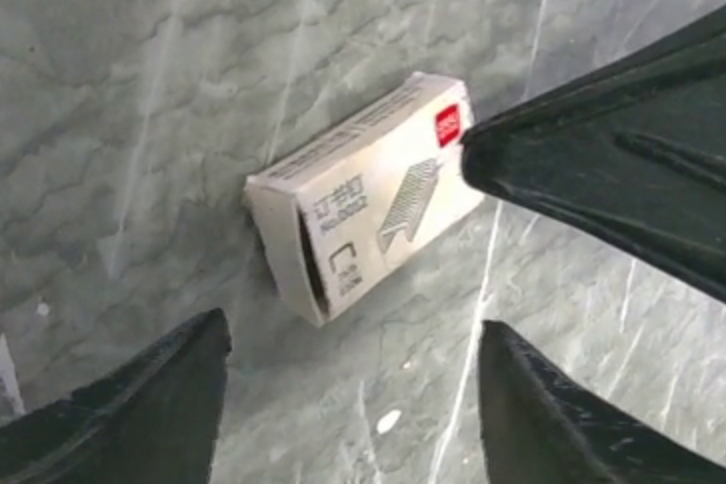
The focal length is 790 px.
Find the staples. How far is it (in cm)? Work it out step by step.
Position in the image: (367, 195)
Edges: (269, 261), (460, 143)
Span in the image = √((460 − 269)² + (261 − 143)²) = 225 px
Physical span ≈ 5.1 cm
Depth = focal length × physical span ÷ span in the image = 790 × 5.1 ÷ 225 = 17.9 cm
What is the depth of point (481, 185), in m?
0.182
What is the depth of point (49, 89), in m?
0.133
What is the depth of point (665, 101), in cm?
16.2
